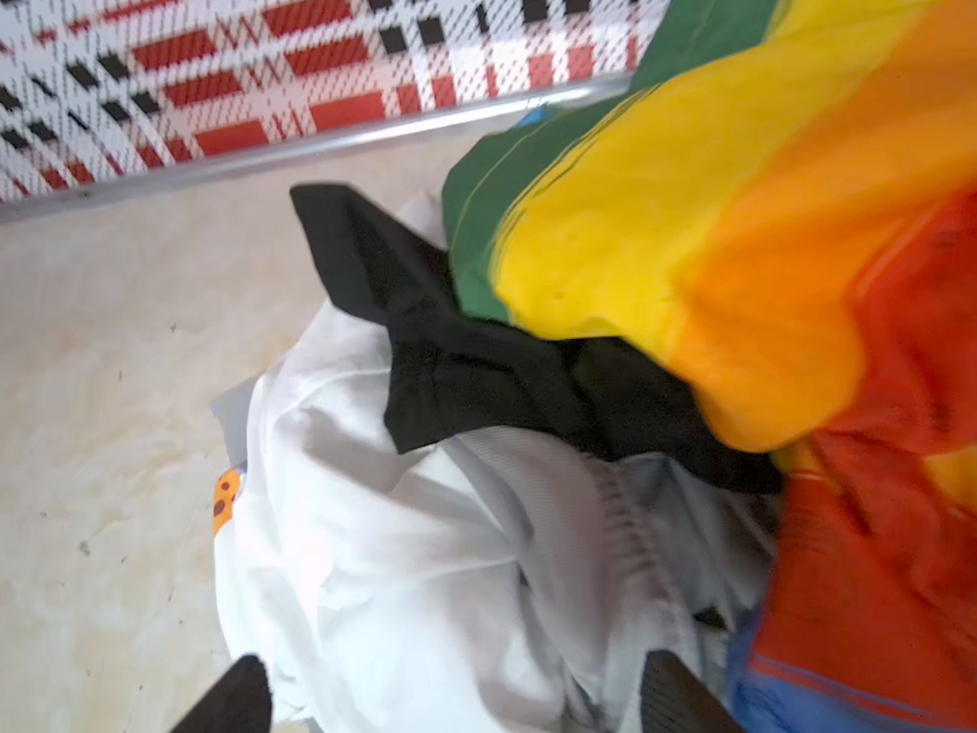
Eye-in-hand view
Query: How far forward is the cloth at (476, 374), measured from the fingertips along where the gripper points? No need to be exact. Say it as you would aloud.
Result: Eleven centimetres.
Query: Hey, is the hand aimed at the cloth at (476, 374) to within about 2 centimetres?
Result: Yes.
